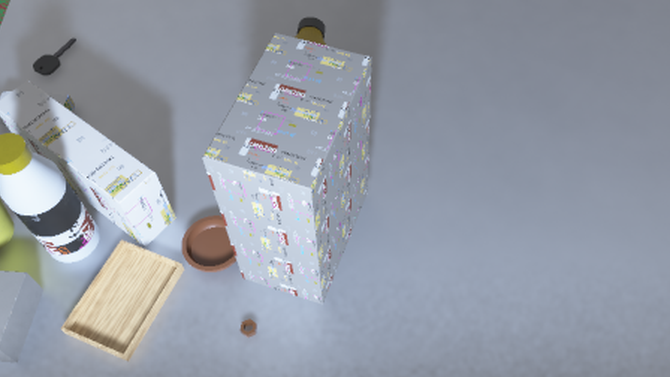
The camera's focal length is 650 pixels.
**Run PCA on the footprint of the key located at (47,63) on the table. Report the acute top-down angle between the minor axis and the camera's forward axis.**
60 deg.

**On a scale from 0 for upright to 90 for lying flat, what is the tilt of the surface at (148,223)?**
0 deg.

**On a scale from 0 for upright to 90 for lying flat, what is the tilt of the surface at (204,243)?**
89 deg.

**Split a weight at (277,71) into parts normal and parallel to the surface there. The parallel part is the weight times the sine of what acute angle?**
0 deg.

